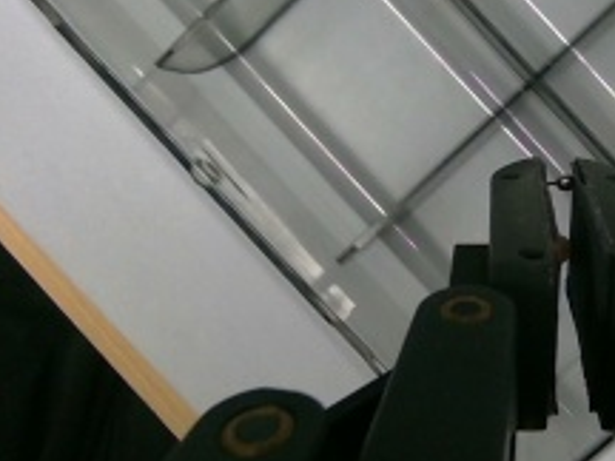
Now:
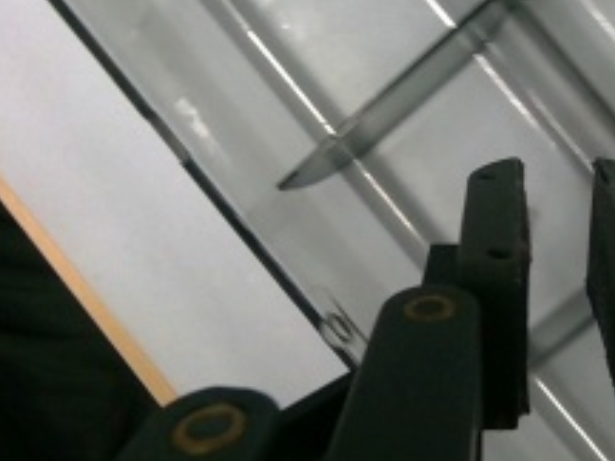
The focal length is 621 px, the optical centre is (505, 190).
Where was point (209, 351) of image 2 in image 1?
[111, 247]
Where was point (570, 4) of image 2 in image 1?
out of view
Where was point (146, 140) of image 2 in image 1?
[39, 50]
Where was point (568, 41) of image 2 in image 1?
out of view
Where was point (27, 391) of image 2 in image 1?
out of view
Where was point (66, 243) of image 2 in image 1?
out of view
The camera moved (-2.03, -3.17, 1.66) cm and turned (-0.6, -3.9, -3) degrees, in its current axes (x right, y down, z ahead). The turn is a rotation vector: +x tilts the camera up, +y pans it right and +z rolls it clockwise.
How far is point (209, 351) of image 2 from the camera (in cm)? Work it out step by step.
Match in image 1: (111, 247)
Lens distortion: small
Corrected for the turn = (111, 247) rotated by (0.6, 3.9, 3) degrees = (166, 220)
Parallax in y = 220 - 351 = -131 px
Pixels from centre = 220 - 190 = 30 px
Depth = (focal length · move down - pixels from centre · move ahead) / parallax = (621 · (-3.17) - 30 · 1.66) / (-131) = (-1968.57 - 49.8) / (-131) = -2018.37 / (-131) = 15.4 cm
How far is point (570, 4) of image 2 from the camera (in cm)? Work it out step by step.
Match in image 1: out of view, so can't triangulate
Depth by eye ≈ 13.4 cm
